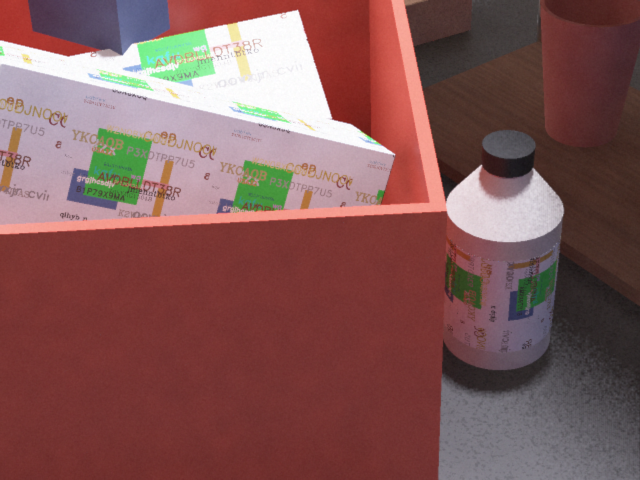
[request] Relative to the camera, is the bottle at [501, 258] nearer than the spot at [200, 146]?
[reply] no
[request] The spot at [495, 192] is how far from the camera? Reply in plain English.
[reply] The camera's distance to the spot at [495, 192] comes out to 26.5 inches.
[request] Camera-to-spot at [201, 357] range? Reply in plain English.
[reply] The range from the camera to the spot at [201, 357] is 21.2 inches.
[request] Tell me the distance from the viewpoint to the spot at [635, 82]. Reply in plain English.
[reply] Along the camera's viewing axis, the spot at [635, 82] is 39.5 inches out.
